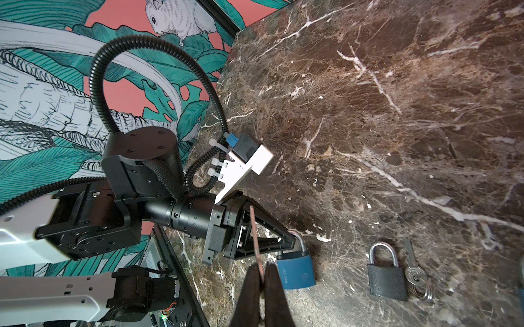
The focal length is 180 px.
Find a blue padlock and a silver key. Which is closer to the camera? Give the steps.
Blue padlock: pixel (293, 262), depth ≈ 23.0 cm
Silver key: pixel (415, 274), depth ≈ 18.0 cm
Compare the depths: 18.0 < 23.0
Closer: silver key
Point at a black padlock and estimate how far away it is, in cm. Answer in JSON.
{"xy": [386, 277], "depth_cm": 18.7}
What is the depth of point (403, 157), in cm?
21.6
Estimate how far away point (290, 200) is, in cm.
30.8
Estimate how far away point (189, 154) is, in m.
0.659
